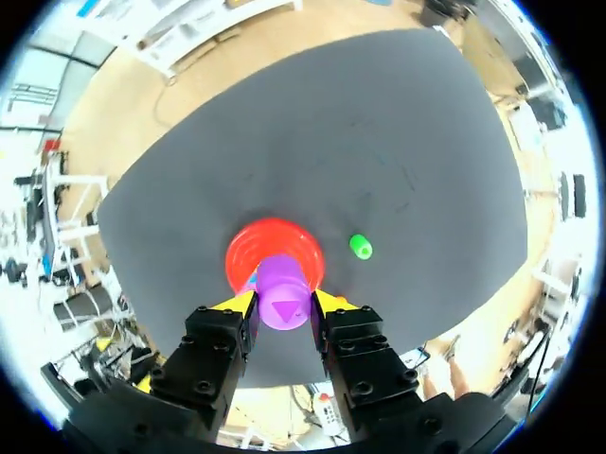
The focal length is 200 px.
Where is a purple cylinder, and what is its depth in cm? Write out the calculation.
Location: (282, 288)
Edges: (258, 292), (311, 292)
Apparent size = 311 - 258 = 53 px
Physical size ≈ 3.0 cm
Distance = focal length · physical size / apparent size = 200 · 3.0 / 53 = 11.3 cm
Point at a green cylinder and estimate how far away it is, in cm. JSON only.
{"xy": [361, 245], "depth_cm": 27.5}
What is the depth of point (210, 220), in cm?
35.2
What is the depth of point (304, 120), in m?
0.306
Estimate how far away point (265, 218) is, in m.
0.337
